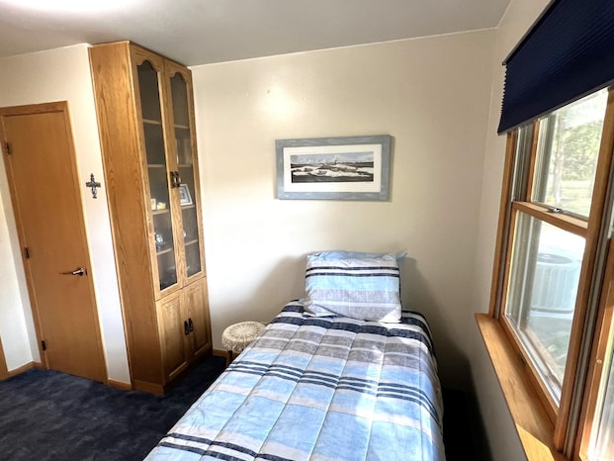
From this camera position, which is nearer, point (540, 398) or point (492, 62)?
point (540, 398)

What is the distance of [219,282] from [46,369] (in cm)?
160

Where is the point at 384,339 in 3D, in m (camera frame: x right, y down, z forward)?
(0.44, 0.62, 1.88)

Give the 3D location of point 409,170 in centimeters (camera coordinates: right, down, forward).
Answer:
(70, -41, 225)

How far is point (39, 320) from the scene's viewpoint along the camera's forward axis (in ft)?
8.89

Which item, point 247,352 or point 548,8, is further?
point 247,352

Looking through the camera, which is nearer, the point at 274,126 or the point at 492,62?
the point at 492,62

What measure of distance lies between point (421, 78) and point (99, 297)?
2724mm

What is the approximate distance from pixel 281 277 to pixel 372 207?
92 cm

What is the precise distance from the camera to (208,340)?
9.73ft

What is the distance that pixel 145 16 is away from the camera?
174 cm

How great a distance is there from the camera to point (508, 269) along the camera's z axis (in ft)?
5.38

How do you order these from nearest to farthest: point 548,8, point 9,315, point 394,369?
point 548,8, point 394,369, point 9,315

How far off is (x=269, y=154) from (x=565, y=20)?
74.6 inches

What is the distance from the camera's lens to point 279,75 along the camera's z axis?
2.39 metres

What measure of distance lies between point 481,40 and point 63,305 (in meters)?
3.46

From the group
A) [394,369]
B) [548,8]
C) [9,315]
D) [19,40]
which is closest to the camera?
[548,8]

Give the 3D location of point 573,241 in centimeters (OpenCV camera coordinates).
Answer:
(87, 4, 107)

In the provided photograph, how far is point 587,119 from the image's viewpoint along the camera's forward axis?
1.05m

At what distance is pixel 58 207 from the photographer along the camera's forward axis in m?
2.40

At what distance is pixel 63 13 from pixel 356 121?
1719 mm

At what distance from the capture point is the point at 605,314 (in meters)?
0.82

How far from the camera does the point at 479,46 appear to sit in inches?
78.8
